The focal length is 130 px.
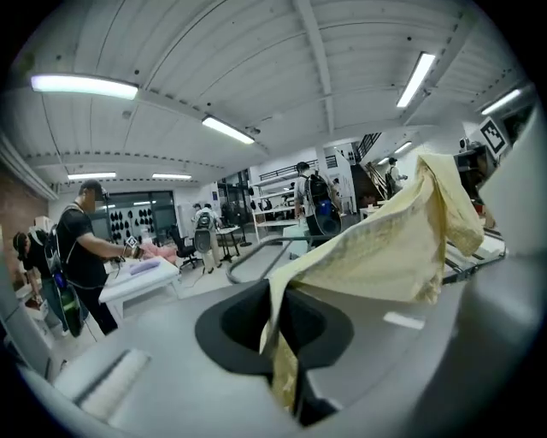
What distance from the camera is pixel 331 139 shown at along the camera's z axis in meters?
2.981

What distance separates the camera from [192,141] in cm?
244.5

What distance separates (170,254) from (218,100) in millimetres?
3206

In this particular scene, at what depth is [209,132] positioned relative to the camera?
2.302 m

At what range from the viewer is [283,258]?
2.651 metres

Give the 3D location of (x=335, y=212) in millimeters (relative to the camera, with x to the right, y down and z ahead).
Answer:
(918, -52, 1673)

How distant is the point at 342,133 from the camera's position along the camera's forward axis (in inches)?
110.39

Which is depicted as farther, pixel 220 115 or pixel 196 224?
pixel 196 224

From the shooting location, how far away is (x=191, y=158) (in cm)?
322.9

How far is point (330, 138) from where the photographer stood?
2974 millimetres

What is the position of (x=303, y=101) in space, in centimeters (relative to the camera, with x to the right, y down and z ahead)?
(62.6, -208.5, 183.7)

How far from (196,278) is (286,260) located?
1923mm

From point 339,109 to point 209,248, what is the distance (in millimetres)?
4043

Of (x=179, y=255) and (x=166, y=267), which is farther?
(x=179, y=255)

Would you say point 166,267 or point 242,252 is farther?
point 242,252

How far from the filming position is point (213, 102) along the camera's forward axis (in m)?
1.530

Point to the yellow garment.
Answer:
(385,249)

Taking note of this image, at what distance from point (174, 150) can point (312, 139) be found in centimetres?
359.0
